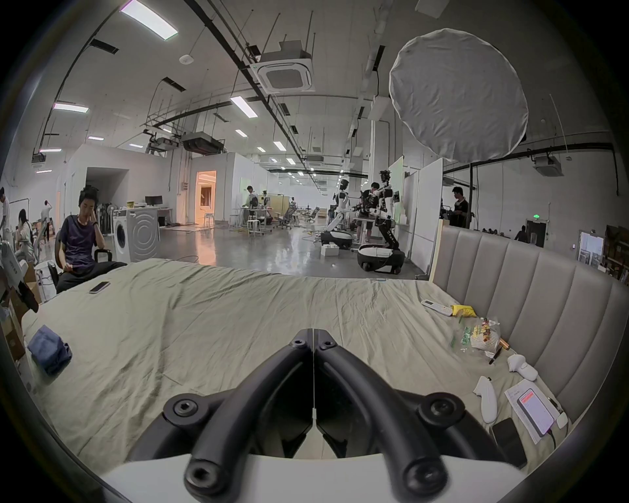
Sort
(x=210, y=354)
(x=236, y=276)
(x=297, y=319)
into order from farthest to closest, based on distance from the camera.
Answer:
(x=236, y=276), (x=297, y=319), (x=210, y=354)

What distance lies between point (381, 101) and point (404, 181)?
1.917m

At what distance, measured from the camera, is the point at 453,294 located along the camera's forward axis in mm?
746

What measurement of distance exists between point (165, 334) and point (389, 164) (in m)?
6.478

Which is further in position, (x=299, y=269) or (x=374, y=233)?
(x=374, y=233)

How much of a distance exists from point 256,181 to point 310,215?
2.942 meters

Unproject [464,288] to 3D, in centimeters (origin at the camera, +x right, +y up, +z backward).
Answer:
(69.7, -16.8, -67.3)

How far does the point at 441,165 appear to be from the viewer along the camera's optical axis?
2024 mm

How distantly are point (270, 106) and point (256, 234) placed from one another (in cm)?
390.4

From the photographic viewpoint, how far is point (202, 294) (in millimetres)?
677

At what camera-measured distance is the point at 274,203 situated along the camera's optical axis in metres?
6.853

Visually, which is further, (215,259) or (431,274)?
(215,259)

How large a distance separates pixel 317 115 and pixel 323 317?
7483 millimetres

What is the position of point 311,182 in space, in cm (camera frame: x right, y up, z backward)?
(-14.4, 274.3, -703.6)

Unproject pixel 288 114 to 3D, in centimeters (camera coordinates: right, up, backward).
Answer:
(-101.0, 534.3, -593.6)

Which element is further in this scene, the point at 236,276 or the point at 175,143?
the point at 175,143

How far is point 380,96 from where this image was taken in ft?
9.329

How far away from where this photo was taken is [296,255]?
138.05 inches

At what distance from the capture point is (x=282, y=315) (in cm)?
61.6

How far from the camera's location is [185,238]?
4.350 metres

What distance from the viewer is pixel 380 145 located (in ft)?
17.144

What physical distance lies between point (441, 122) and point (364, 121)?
640.7 cm

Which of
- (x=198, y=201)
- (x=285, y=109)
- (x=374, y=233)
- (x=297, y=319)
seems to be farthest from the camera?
(x=198, y=201)
